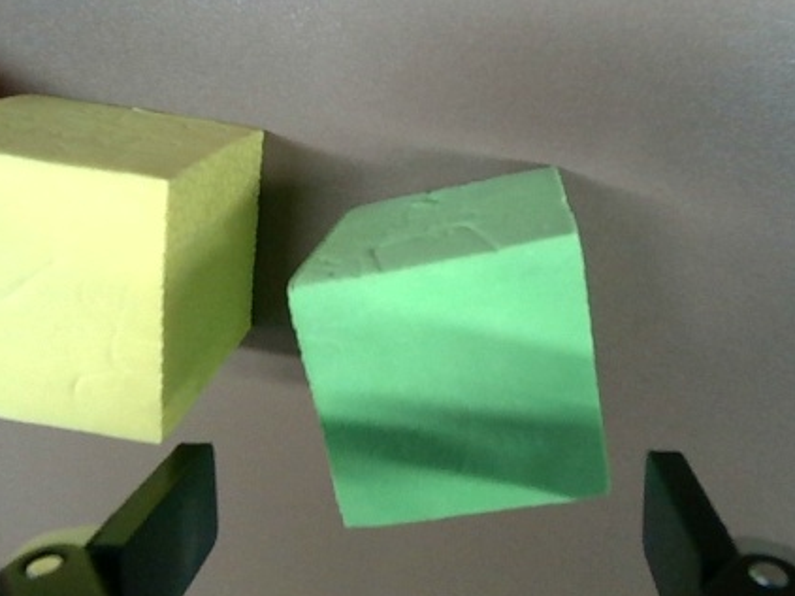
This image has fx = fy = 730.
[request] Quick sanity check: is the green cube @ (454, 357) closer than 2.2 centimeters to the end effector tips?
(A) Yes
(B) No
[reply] B
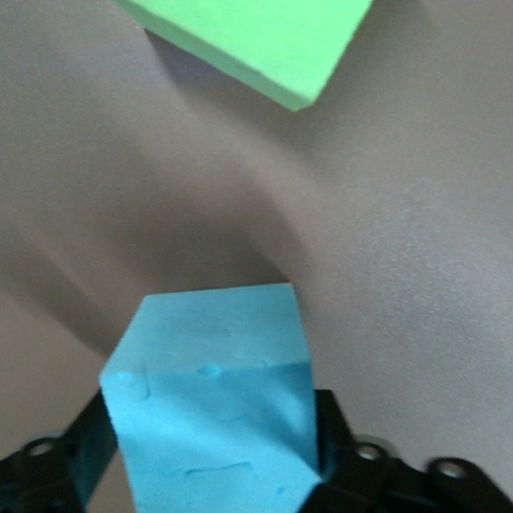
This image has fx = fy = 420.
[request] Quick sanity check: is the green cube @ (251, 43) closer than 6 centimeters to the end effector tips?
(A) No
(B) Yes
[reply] A
